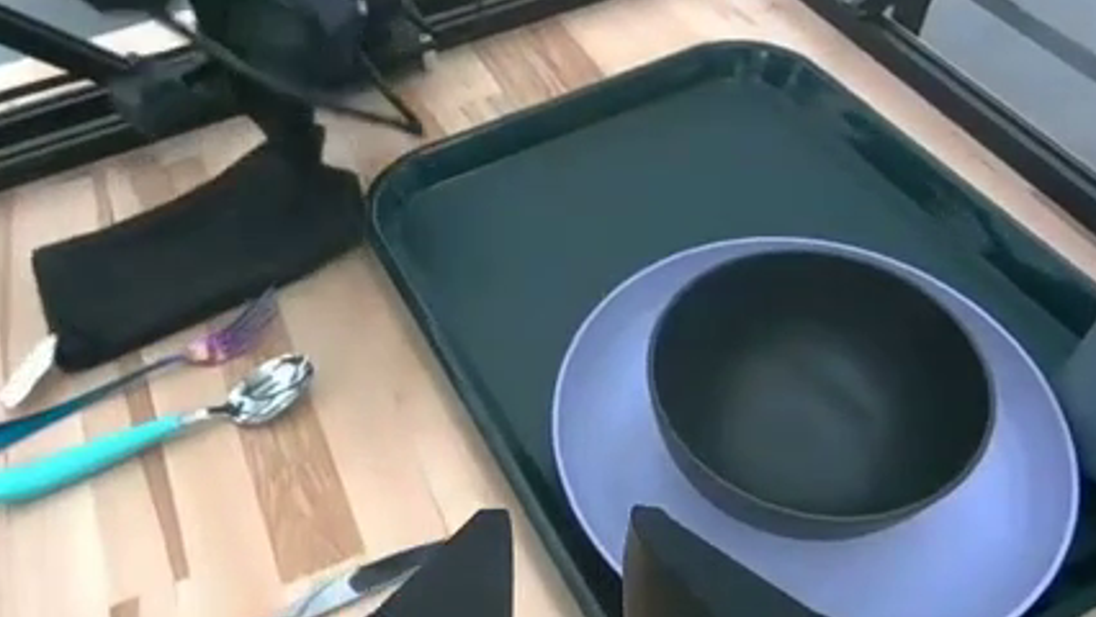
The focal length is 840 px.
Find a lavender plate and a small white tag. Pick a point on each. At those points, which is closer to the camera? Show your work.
Lavender plate: pixel (932, 582), depth ≈ 38.8 cm
Small white tag: pixel (34, 366), depth ≈ 52.9 cm
Comparison: 38.8 < 52.9
Answer: lavender plate
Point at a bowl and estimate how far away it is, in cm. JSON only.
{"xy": [819, 368], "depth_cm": 42.9}
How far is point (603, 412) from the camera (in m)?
0.45
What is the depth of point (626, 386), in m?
0.46
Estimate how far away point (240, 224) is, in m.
0.58
